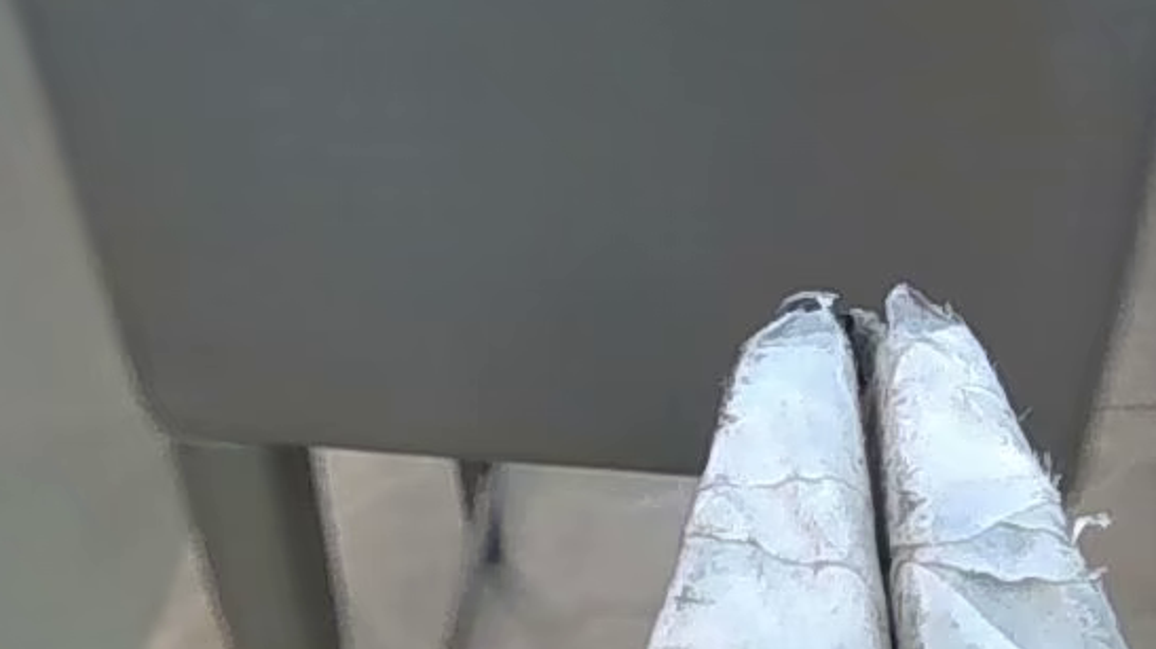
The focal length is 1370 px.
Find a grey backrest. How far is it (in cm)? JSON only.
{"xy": [546, 64], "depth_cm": 41.1}
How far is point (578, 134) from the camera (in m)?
0.425
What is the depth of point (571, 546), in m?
1.202
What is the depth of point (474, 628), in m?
1.132
